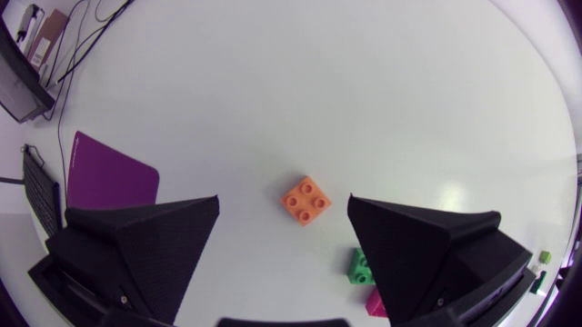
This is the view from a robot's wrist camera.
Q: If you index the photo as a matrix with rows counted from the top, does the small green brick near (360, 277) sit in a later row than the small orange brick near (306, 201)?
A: Yes.
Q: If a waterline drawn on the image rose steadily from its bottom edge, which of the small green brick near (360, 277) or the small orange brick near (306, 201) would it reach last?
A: The small orange brick.
